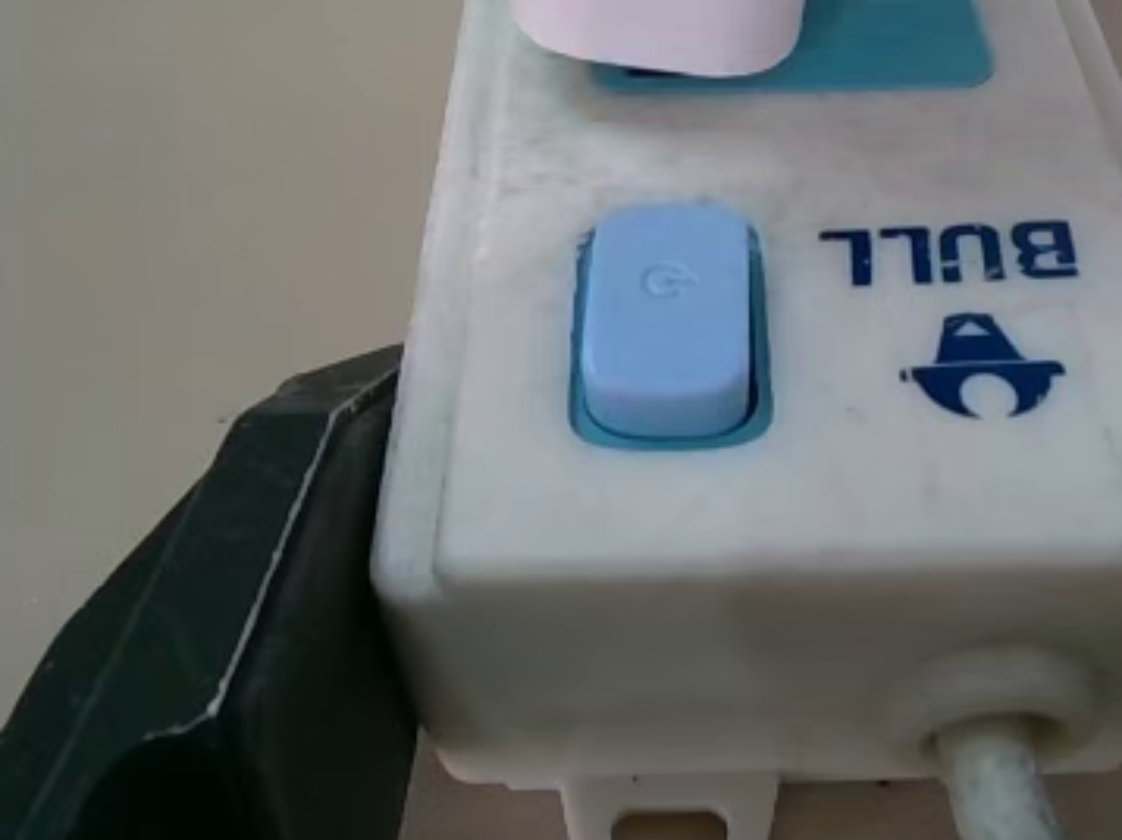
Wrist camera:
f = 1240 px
1. Sliding the camera sideways to get the power strip out of the shot quickest, which way should it move, left or right?
Left
2. If an object sitting exactly at the photo's centre swapped places with the power strip, which way would that object move, right or left?
Right
